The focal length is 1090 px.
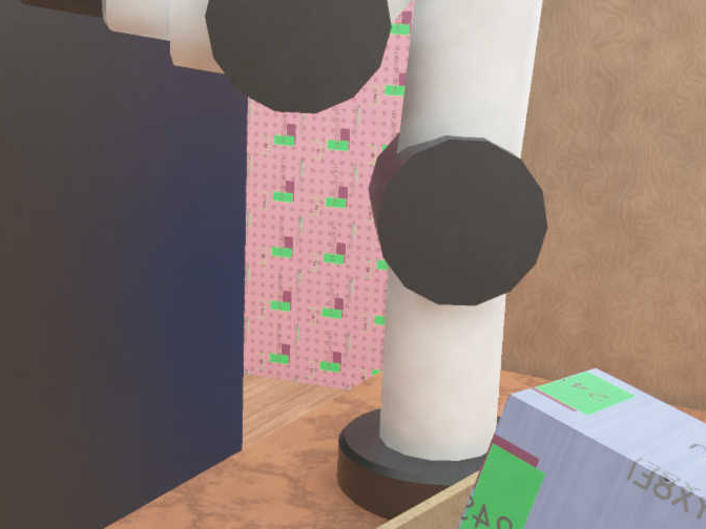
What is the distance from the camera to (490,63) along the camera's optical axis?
2.110 feet

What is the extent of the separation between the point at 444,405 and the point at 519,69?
0.21 m

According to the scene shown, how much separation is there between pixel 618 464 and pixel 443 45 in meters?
0.39

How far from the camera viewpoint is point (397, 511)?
0.69 meters

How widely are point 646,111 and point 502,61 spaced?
0.941 ft

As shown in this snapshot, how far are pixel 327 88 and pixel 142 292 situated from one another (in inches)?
17.09

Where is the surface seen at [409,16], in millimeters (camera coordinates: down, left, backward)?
(-647, -146, -2840)

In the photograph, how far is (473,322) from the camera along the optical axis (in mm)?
682

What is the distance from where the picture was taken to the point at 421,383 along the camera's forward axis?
0.69m

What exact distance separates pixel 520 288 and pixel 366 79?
407 millimetres

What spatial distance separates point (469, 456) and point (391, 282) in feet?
0.40

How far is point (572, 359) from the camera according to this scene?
96.1cm

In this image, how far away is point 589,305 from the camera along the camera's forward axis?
94.3 centimetres

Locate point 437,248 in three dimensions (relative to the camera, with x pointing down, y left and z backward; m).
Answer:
(-0.010, -0.051, -0.651)

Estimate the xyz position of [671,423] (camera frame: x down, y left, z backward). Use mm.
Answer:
(51, -103, -349)

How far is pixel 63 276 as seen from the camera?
2.955 feet

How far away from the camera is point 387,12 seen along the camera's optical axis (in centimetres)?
60.4

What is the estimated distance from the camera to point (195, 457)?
1.10 m
